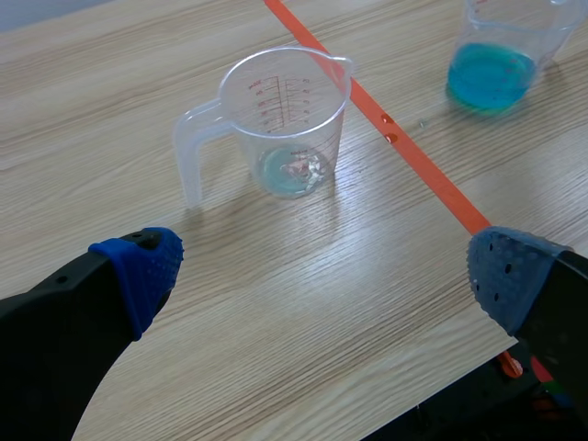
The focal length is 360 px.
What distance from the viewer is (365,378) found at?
235 millimetres

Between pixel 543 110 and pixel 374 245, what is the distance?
0.227 m

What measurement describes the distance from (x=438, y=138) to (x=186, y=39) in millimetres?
319

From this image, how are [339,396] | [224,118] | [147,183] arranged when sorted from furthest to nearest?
[147,183] → [224,118] → [339,396]

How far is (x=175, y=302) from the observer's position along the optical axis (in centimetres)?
26.7

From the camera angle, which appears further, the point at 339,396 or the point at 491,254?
the point at 339,396

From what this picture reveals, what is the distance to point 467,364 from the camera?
0.774 ft

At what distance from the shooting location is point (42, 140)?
362 millimetres

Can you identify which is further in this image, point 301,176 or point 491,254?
point 301,176

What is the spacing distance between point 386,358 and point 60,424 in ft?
0.679

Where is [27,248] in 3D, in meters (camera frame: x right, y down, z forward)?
(-0.225, 0.017, 0.298)

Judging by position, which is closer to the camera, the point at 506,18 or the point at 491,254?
the point at 491,254

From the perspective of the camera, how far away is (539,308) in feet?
0.275

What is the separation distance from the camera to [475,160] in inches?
12.57

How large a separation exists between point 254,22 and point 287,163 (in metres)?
0.286

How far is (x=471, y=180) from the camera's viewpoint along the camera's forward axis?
1.012ft

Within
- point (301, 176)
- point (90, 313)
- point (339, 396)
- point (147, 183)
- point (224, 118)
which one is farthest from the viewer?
point (147, 183)

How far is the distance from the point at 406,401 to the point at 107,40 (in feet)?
1.665

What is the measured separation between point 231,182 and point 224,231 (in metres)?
0.050

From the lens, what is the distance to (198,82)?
15.52 inches

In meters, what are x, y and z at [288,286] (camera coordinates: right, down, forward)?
(-0.006, 0.044, 0.270)

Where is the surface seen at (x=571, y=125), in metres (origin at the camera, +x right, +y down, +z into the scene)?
(0.256, -0.096, 0.333)

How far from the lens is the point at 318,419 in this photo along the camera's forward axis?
0.225 meters
